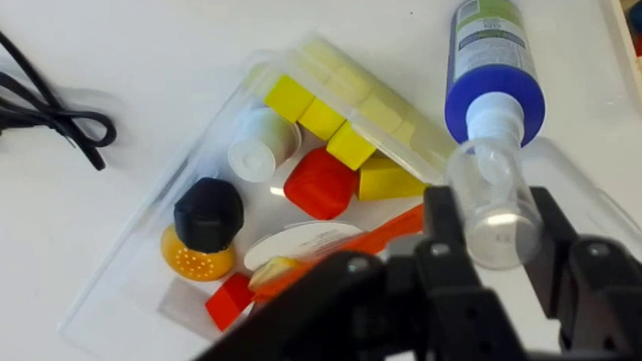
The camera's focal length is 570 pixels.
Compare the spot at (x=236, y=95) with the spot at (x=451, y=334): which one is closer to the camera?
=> spot at (x=451, y=334)
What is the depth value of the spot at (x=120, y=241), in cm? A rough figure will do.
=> 59
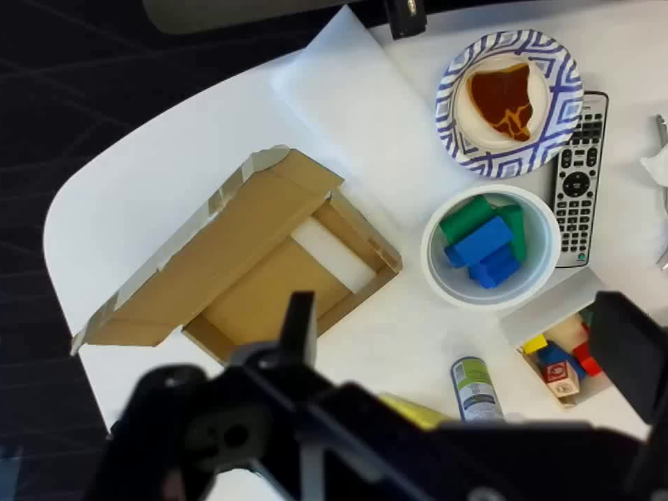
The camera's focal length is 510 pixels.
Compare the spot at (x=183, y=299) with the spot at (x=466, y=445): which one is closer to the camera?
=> spot at (x=466, y=445)
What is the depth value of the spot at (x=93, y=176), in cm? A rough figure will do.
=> 63
